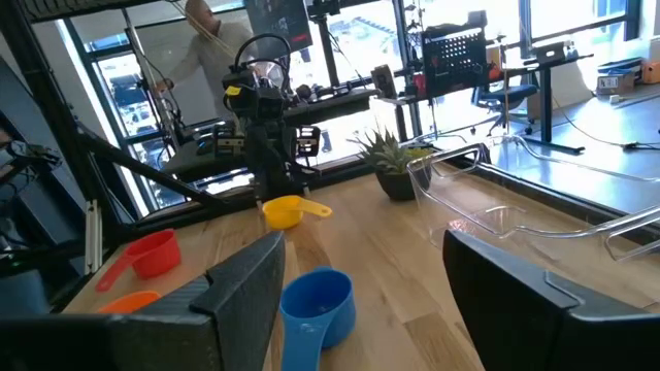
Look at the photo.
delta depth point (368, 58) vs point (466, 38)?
about 0.91 metres
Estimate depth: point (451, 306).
about 0.34 metres
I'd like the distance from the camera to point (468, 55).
about 2.45 metres
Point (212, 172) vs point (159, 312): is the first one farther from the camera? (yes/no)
yes
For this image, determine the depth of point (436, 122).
about 3.62 metres
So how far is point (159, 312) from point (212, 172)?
about 1.12 metres
